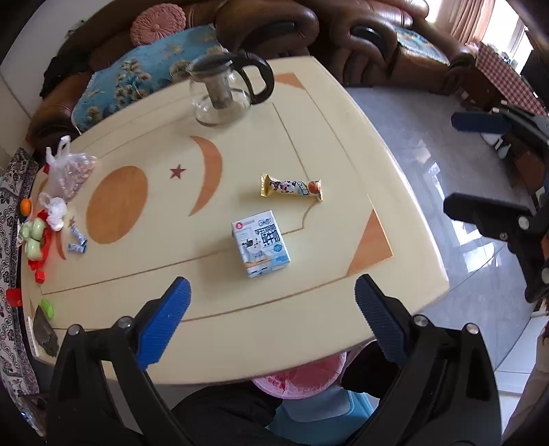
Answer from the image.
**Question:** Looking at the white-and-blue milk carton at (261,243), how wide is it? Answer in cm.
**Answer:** 6.5cm.

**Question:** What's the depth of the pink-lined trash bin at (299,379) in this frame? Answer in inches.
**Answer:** 19.0in.

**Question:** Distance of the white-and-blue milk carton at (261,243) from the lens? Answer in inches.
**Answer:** 11.8in.

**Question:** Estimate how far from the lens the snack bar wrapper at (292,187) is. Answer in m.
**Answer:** 0.348m.

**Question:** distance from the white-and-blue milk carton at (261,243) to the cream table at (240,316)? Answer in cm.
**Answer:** 12.3cm.

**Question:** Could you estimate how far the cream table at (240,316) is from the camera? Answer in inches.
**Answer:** 12.0in.

